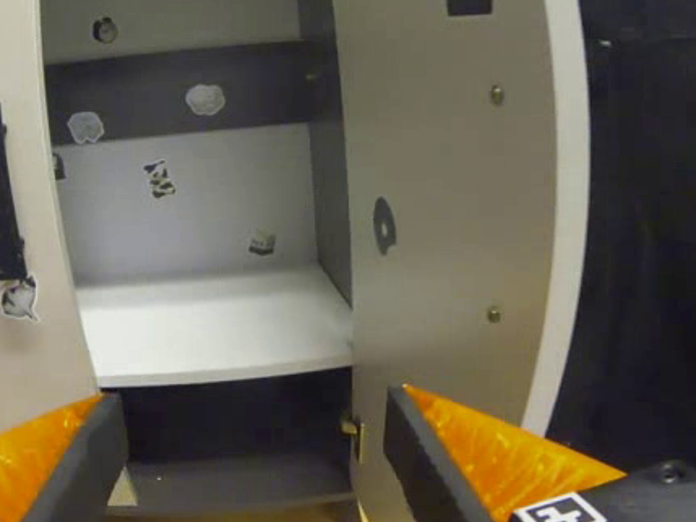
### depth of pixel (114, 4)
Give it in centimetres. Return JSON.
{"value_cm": 51.2}

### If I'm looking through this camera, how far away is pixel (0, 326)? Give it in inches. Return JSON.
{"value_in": 14.4}

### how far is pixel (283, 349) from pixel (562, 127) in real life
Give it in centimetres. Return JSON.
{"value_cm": 36.6}

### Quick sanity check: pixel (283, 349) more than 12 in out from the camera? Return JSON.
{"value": true}

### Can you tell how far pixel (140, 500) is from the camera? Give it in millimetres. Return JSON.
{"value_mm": 470}

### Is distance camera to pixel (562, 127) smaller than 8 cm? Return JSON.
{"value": false}

